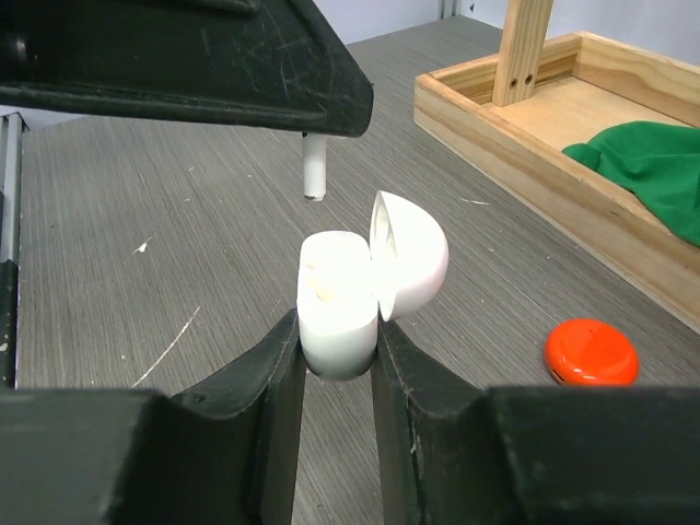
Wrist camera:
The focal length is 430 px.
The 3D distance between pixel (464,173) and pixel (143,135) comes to 376 mm.
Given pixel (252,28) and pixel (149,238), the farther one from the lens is pixel (149,238).
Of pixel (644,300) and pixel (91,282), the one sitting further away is pixel (91,282).
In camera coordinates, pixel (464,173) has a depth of 409 mm.
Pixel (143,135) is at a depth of 511 mm.
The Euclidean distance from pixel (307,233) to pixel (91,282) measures 179 mm.
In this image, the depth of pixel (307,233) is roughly 364 mm.
